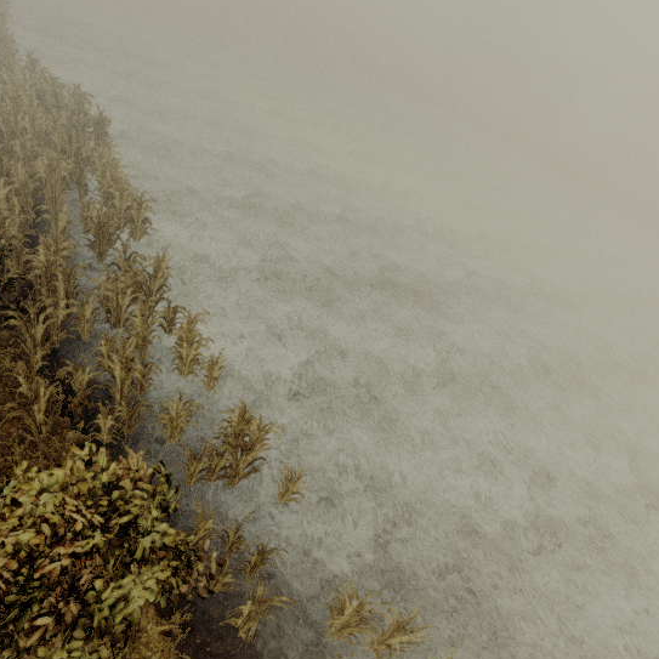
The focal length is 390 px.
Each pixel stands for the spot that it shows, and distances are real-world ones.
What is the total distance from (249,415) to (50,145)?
13500mm

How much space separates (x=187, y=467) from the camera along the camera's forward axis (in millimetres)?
7547

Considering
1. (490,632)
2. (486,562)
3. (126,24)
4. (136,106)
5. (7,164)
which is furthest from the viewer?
(126,24)

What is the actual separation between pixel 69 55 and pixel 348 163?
61.6 ft

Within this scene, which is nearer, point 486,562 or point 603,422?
point 486,562

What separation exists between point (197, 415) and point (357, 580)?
16.2 ft

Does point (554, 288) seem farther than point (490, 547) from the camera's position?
Yes

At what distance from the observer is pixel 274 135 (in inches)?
1023

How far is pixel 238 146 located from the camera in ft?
73.1

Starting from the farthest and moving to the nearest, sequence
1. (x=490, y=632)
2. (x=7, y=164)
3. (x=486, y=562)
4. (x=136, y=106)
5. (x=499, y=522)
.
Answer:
(x=136, y=106) > (x=7, y=164) > (x=499, y=522) > (x=486, y=562) > (x=490, y=632)

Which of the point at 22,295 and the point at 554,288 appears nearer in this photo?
the point at 22,295

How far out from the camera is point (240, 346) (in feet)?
37.0

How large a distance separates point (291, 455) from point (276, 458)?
41cm

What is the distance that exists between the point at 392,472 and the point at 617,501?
751 cm

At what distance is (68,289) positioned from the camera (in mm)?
9137

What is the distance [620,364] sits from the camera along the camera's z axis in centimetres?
1862

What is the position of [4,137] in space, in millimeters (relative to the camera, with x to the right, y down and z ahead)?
(-11661, -6869, 13442)

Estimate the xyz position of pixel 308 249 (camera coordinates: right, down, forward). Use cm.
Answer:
(-91, -341, 1643)
